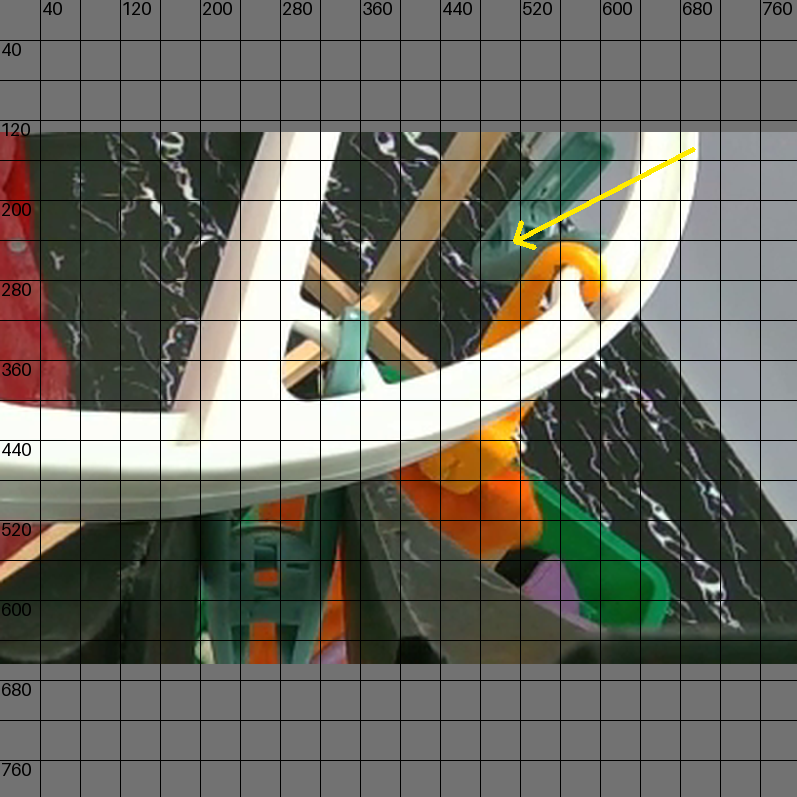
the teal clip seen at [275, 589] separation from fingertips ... 22 millimeters
